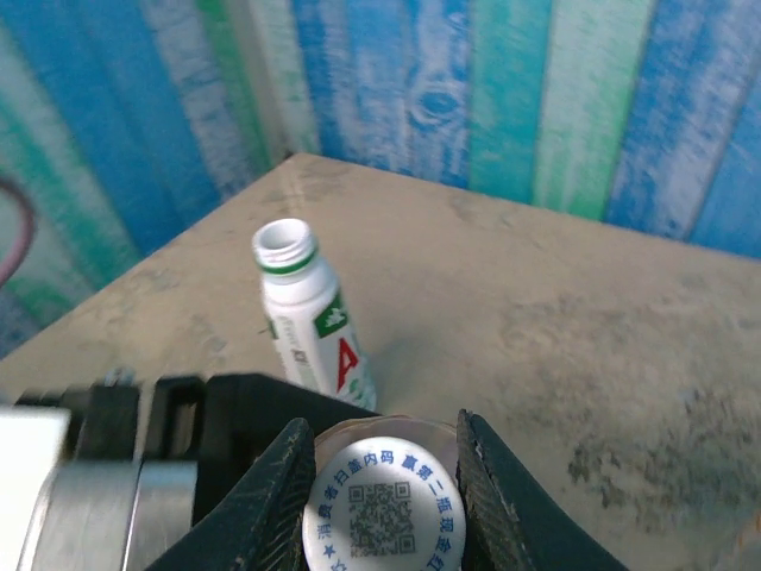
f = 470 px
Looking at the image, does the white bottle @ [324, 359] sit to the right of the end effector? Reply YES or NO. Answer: NO
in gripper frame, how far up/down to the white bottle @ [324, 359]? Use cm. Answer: down 13.1 cm
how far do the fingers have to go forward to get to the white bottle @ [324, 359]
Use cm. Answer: approx. 20.1 cm
